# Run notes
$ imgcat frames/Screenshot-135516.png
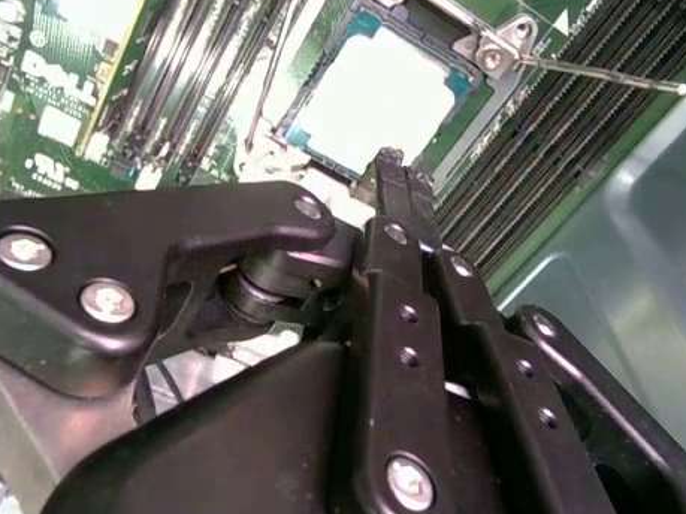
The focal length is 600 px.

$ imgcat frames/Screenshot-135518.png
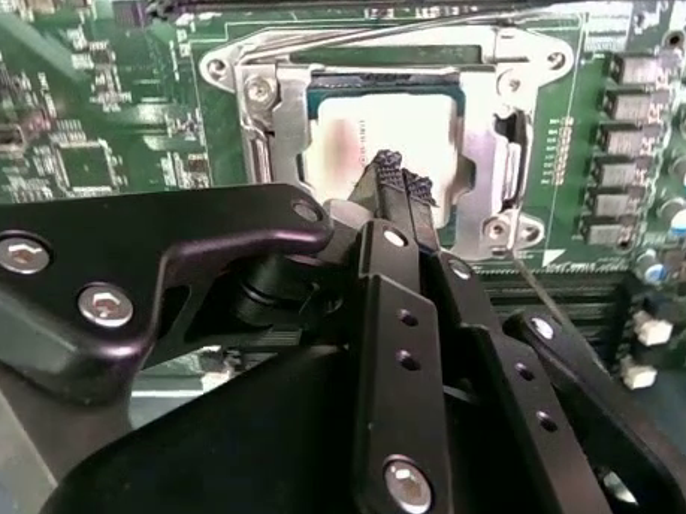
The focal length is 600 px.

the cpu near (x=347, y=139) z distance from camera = 167mm
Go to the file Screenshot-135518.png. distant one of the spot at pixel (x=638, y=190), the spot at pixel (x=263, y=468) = the spot at pixel (x=638, y=190)
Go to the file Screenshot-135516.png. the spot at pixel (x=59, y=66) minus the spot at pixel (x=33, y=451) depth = 139mm
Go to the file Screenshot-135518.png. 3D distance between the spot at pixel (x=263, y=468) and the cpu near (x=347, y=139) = 116mm
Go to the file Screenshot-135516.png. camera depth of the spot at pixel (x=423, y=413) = 73mm
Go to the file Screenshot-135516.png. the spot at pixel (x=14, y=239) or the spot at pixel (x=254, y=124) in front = the spot at pixel (x=14, y=239)
